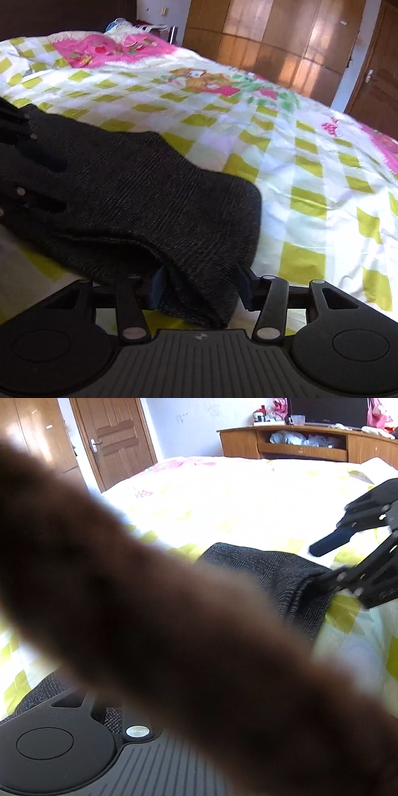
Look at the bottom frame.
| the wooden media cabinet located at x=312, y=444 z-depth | 3.4 ft. |
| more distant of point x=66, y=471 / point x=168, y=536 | Point x=66, y=471. |
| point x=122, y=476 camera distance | 8.5 ft. |
